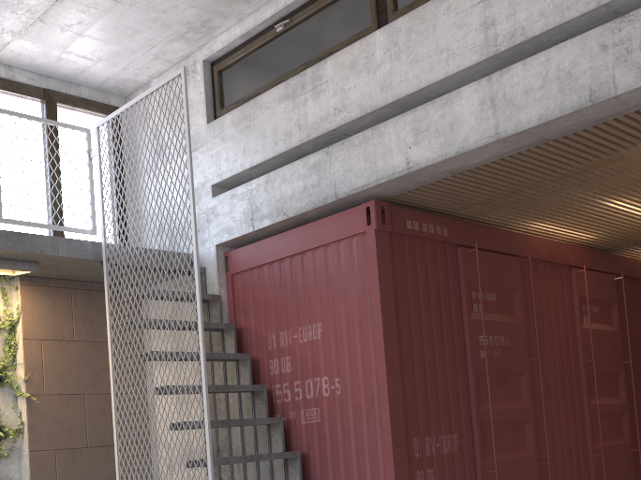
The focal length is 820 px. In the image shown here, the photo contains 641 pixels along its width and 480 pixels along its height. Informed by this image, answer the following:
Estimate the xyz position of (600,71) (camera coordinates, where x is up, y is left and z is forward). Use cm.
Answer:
(98, -165, 501)

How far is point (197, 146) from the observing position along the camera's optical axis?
8047 millimetres

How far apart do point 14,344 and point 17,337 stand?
72mm

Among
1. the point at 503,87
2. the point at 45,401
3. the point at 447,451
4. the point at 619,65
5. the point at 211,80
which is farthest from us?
the point at 211,80

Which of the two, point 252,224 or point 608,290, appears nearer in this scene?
point 252,224

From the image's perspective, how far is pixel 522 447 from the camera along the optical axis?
712 centimetres

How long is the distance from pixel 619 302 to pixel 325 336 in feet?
13.1

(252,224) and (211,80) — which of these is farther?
(211,80)

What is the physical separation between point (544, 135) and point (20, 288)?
478 centimetres

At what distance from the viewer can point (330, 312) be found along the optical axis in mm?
6650

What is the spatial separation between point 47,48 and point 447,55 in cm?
396

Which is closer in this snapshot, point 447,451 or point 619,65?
point 619,65

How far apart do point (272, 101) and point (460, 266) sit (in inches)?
83.1

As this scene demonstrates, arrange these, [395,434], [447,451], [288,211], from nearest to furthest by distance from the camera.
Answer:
[395,434], [447,451], [288,211]

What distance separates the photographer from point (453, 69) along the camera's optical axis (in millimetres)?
5852

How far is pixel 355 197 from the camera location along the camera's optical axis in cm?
654

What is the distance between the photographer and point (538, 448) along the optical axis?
7.32 m

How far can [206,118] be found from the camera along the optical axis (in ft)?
26.2

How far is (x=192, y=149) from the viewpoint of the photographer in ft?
26.6

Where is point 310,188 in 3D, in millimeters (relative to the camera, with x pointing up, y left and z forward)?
(400, 75, 6800)

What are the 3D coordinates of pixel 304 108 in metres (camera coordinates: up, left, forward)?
(1.04, 0.13, 6.97)

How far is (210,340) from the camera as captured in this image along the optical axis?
759 cm

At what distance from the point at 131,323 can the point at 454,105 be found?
313 centimetres
